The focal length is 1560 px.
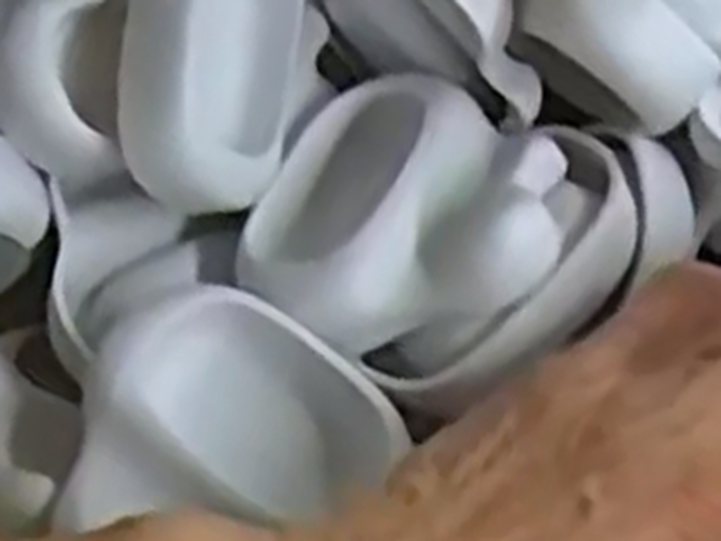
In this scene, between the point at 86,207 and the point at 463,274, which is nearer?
the point at 463,274

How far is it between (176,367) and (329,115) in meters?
0.067

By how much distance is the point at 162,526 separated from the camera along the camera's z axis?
0.237 m

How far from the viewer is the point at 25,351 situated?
0.314m

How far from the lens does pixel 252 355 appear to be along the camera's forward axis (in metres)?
0.288

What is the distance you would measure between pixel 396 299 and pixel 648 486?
0.071 m

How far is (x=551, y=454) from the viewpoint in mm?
242

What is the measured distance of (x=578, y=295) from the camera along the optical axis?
0.291 meters

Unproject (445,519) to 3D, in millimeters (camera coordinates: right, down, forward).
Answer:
(13, 38, 240)

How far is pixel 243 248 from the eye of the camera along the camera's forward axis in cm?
30.6

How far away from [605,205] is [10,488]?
12.3 cm

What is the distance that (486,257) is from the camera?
0.926 ft

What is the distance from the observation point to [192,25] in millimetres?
290

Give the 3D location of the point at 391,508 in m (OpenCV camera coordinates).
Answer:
(0.005, 0.037, 0.245)

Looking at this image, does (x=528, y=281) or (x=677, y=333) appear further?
(x=528, y=281)

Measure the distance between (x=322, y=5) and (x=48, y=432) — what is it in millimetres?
109

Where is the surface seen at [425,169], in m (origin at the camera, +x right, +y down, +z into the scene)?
(0.012, -0.019, 0.300)

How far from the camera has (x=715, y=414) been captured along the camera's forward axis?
240 millimetres

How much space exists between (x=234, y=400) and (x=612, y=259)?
75 mm

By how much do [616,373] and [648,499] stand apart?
2.9 centimetres

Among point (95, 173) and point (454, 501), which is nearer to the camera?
point (454, 501)

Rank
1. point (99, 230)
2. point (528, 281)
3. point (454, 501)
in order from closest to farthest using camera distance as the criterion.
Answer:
1. point (454, 501)
2. point (528, 281)
3. point (99, 230)

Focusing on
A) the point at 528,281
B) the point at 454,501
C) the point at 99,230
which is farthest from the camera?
the point at 99,230
